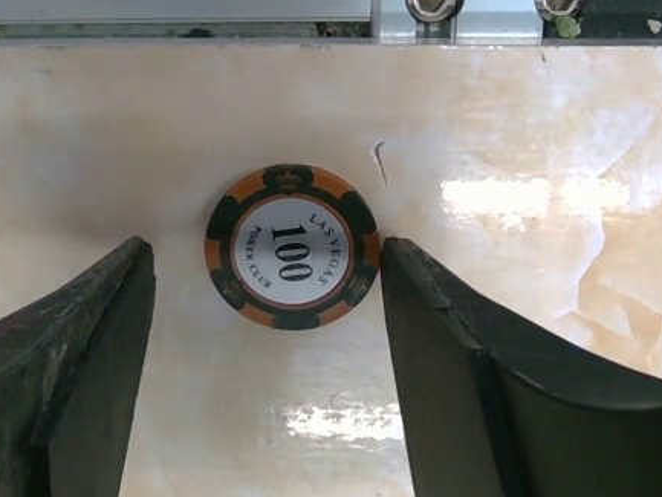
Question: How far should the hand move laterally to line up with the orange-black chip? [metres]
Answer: 0.005 to the right

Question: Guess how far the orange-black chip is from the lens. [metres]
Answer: 0.150

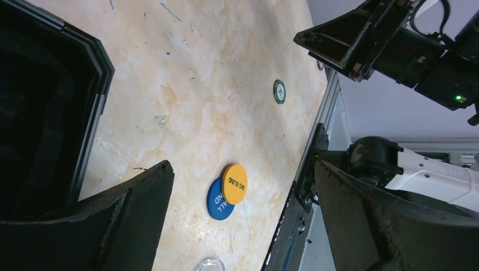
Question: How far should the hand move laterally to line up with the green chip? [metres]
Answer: 0.057 to the right

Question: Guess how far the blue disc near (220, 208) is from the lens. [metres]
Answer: 0.273

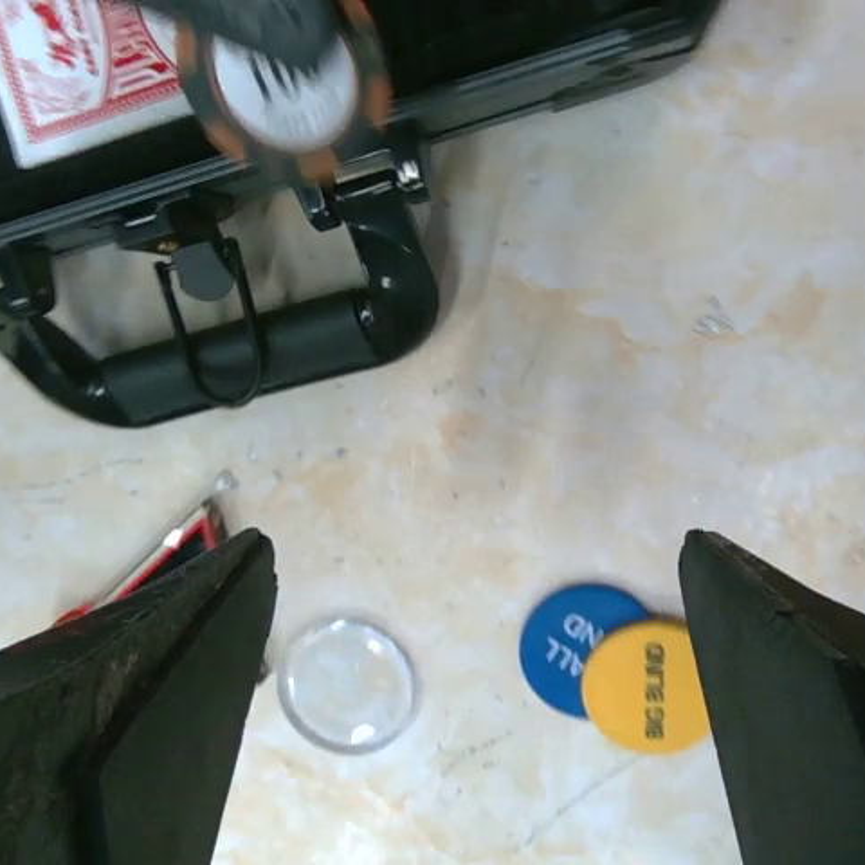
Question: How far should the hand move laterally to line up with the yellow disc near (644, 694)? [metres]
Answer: 0.051 to the right

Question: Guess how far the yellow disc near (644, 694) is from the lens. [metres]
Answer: 0.260

